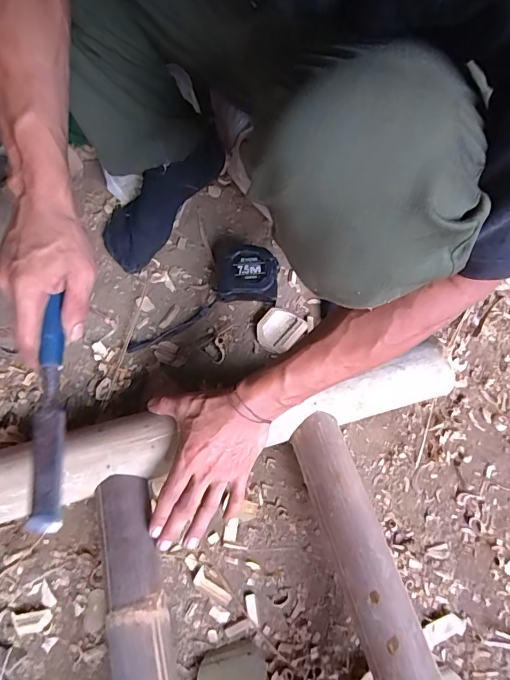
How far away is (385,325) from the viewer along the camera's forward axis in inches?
13.24

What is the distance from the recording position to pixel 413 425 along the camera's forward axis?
1.787ft

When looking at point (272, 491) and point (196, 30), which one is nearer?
point (196, 30)

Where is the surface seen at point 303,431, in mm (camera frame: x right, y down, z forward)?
(55, 103, 461)

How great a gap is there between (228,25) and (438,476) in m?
0.56

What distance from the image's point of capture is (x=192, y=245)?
0.63 meters

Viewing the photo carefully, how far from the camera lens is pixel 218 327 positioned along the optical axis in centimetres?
57.9

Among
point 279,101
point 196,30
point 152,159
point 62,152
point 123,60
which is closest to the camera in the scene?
point 279,101

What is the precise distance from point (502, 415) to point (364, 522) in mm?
279

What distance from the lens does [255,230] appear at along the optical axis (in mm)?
644

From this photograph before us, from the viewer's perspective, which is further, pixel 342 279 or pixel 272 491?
pixel 272 491

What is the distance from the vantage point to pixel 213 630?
0.45 metres

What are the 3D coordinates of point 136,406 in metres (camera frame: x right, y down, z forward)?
(-0.153, 0.086, 0.529)

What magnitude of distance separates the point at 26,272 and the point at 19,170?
8.6cm

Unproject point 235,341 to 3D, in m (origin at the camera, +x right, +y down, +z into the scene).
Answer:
(-0.027, 0.003, 0.571)

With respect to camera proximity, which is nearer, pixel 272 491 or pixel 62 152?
pixel 62 152

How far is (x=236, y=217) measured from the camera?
2.155ft

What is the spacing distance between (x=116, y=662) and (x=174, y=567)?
0.11m

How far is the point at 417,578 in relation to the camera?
1.545ft

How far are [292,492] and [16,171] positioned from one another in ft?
1.43

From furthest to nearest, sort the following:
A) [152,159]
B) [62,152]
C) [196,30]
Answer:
[152,159], [196,30], [62,152]

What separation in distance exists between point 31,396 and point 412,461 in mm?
500

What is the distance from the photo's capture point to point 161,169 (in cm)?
54.7
